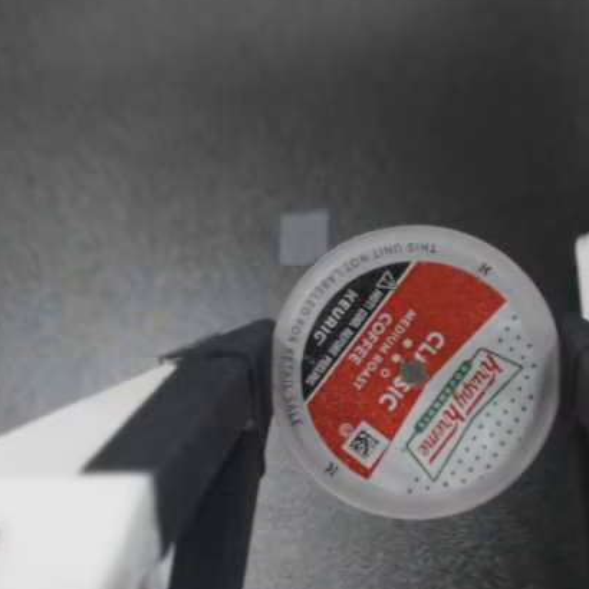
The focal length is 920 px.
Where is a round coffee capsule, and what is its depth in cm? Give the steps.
Location: (417, 348)
Edges: (415, 226), (415, 517)
Apparent span = 517 - 226 = 291 px
True span: about 3.8 cm
Depth = focal length * true span / apparent span = 920 * 3.8 / 291 = 12.0 cm
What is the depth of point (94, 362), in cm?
34.6
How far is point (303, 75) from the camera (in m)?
0.37
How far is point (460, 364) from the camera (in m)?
0.12
